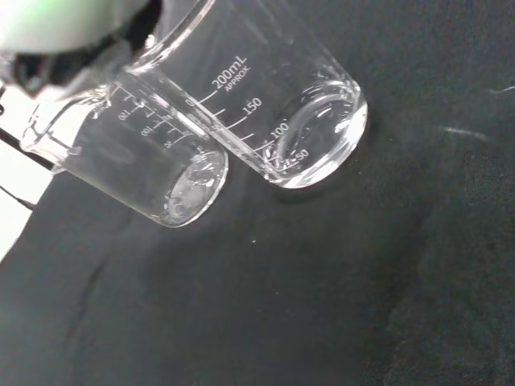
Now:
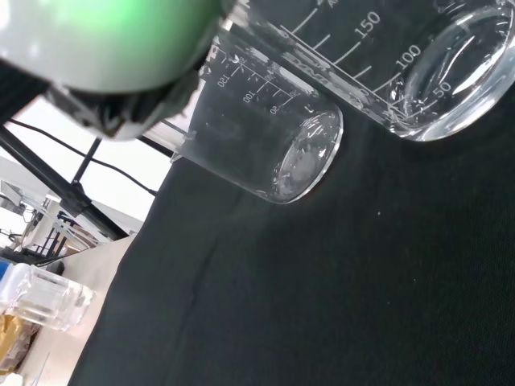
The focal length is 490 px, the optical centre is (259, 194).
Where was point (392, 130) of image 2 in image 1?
[266, 177]
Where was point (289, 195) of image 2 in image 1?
[179, 220]
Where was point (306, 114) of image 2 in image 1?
[197, 152]
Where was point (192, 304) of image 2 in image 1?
[79, 316]
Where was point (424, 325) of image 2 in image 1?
[282, 327]
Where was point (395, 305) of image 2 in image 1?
[263, 313]
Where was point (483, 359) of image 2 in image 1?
[320, 349]
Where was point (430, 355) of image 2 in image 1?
[286, 349]
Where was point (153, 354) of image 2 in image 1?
[35, 364]
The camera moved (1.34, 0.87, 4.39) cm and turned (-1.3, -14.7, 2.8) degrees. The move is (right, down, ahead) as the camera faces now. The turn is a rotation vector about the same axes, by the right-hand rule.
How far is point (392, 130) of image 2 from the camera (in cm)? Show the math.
In image 1: (266, 177)
Lens distortion: small
Without the rotation = (266, 177) rotated by (1.3, 14.7, -2.8) degrees = (394, 161)
Parallax in y = 161 - 130 = 31 px
Pixels from centre = 161 - 194 = -33 px
Depth = (focal length * move down - pixels from centre * move ahead) / parallax = (490 * 0.87 - (-33) * 4.39) / 31 = (426.3 - (-144.87)) / 31 = 571.17 / 31 = 18.4 cm
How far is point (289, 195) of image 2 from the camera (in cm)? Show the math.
In image 1: (179, 220)
Lens distortion: small
Without the rotation = (179, 220) rotated by (1.3, 14.7, -2.8) degrees = (307, 209)
Parallax in x = 307 - 289 = 18 px
Pixels from centre = 307 - 259 = 48 px
Depth = (focal length * move right - pixels from centre * move ahead) / parallax = (490 * 1.34 - 48 * 4.39) / 18 = (656.6 - 210.72) / 18 = 445.88 / 18 = 24.8 cm
